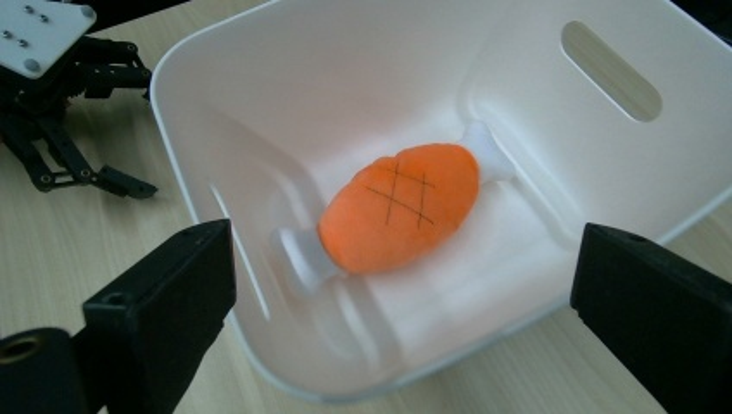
**Question:** Which one is more distant from the lens: the spot at (320, 187) or the spot at (423, 161)?
**Answer:** The spot at (320, 187).

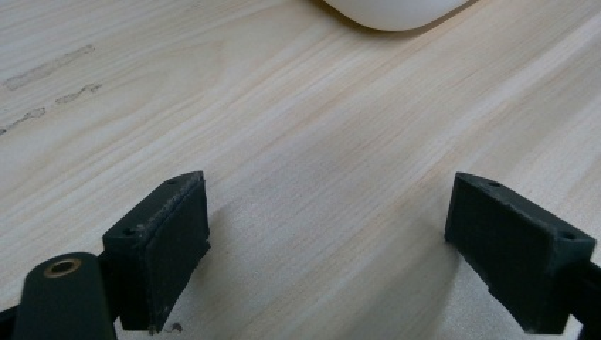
**Question:** Which one is more distant from the lens: the spot at (518, 272) or the spot at (353, 179)?
**Answer:** The spot at (353, 179).

